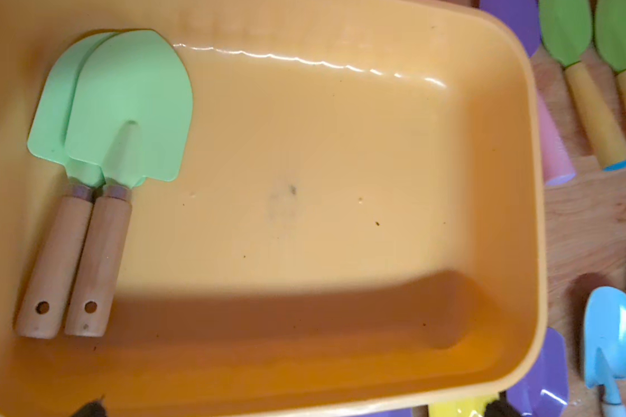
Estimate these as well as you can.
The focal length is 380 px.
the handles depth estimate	8.9 inches
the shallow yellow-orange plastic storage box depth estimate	11.8 inches
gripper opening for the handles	0.9 inches
